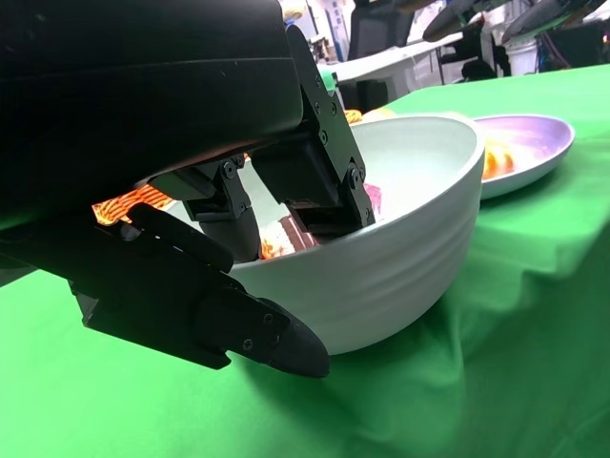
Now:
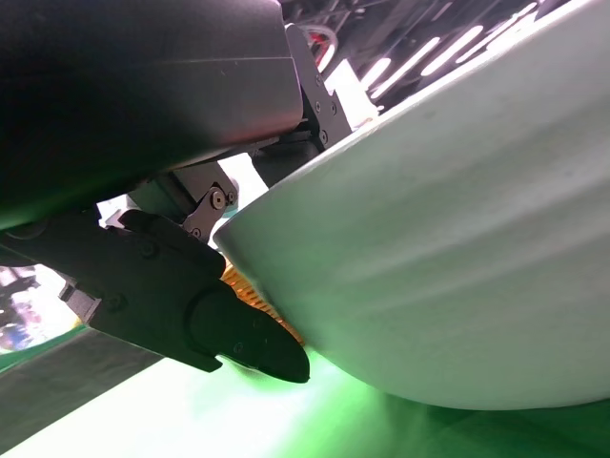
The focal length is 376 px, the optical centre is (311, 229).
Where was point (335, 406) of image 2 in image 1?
hidden
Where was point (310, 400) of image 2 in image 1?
hidden
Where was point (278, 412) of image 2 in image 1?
hidden
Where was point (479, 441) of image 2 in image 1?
[288, 386]
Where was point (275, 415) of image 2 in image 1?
hidden
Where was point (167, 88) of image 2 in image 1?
on the gripper
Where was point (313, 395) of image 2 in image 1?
hidden
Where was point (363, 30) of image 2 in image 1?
out of view
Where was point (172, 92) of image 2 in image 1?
on the gripper
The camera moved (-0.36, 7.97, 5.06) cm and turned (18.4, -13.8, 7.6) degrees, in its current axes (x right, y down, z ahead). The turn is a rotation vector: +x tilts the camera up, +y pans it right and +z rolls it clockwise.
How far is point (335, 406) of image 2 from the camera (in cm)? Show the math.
Same point in image 1: hidden, so can't triangulate
Depth ≈ 17.8 cm
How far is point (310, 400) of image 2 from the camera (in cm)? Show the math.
Same point in image 1: hidden, so can't triangulate
Depth ≈ 19.7 cm
